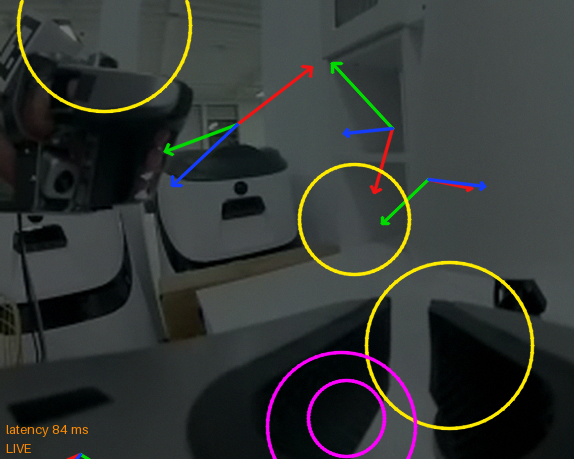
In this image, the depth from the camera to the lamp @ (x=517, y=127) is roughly 12.1cm.
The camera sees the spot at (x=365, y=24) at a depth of 56.0cm.
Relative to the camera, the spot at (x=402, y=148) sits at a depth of 83.4cm.
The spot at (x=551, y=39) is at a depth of 10.5cm.
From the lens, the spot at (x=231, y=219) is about 124.7cm away.
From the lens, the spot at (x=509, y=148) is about 12.6cm away.
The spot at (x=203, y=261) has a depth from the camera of 121.5cm.
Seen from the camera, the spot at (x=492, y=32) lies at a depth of 12.0cm.
